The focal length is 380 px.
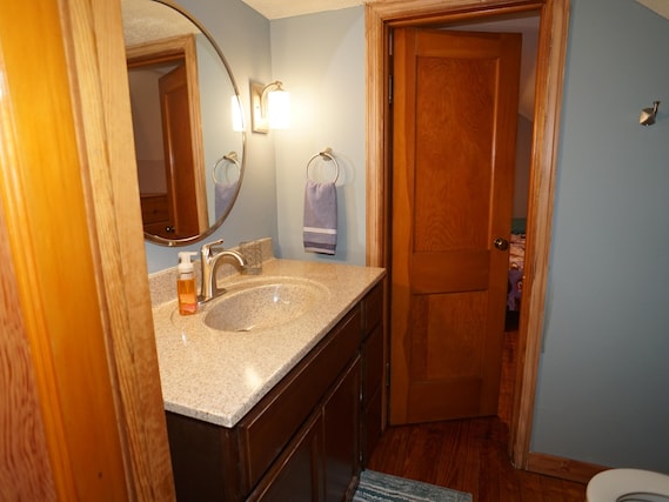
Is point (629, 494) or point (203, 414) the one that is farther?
point (629, 494)

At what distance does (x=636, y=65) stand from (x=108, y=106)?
1710mm

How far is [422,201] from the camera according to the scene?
1881 mm

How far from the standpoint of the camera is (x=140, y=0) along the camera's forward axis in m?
1.17

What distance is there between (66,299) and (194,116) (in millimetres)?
1150

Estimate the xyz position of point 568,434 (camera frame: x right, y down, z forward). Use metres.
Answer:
(1.04, 0.81, 1.70)

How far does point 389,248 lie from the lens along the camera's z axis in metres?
1.93

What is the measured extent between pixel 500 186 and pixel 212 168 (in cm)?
134

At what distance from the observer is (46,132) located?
0.41 metres

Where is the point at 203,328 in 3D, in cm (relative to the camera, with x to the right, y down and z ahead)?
(-38, 22, 111)

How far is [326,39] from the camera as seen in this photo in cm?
176

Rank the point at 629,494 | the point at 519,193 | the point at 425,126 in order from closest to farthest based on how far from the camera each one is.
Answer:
the point at 629,494 < the point at 425,126 < the point at 519,193

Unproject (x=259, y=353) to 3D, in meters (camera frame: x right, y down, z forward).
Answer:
(-0.18, 0.25, 0.95)

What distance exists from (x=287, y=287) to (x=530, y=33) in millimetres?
2093

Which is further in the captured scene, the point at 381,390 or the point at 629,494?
the point at 381,390

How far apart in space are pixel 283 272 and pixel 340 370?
22.4 inches

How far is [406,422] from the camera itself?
2.10 m

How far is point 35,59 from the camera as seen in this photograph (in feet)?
1.28

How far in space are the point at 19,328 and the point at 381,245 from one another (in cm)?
154

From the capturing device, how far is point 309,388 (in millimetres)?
1045

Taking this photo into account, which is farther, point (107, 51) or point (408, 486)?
point (408, 486)

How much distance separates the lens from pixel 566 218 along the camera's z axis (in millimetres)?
1536

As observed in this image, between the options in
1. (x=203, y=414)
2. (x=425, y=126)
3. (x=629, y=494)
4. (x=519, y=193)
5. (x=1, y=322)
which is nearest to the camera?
(x=1, y=322)
